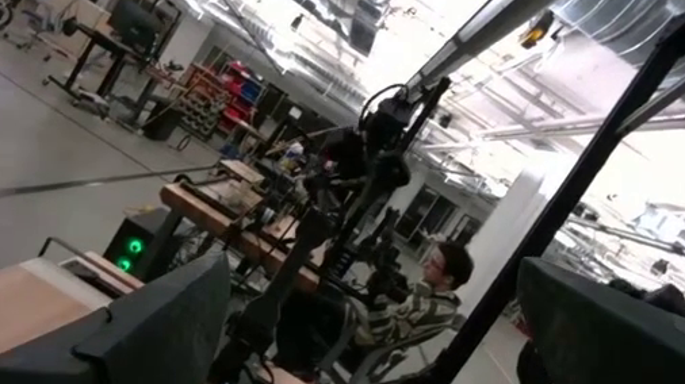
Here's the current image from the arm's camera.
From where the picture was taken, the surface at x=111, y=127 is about 201.2 in away.
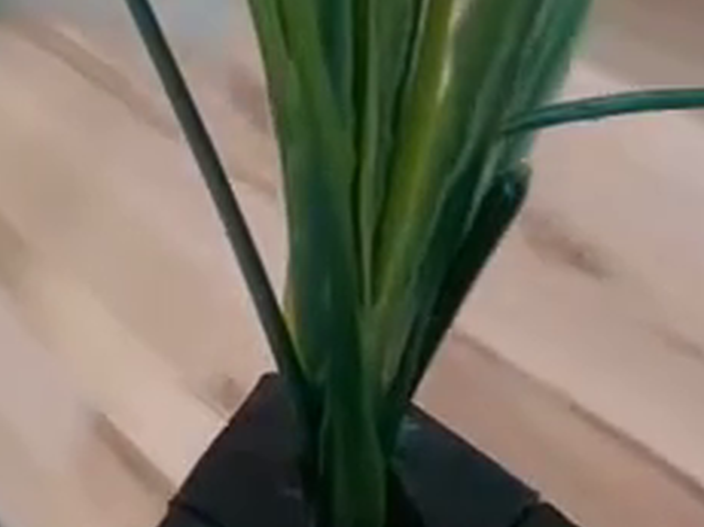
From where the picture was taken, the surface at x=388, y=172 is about 3.6 in away.
